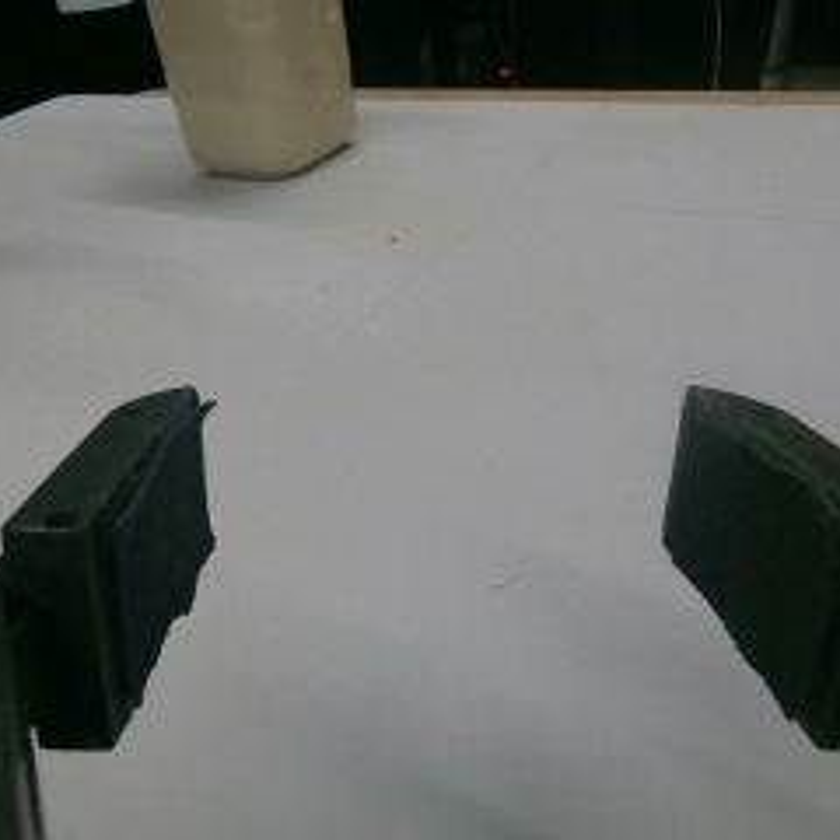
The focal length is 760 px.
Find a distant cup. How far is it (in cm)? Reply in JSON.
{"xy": [260, 89], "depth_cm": 37.8}
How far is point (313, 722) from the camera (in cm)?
14.7
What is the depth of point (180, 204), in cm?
40.1
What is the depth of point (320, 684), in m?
0.154
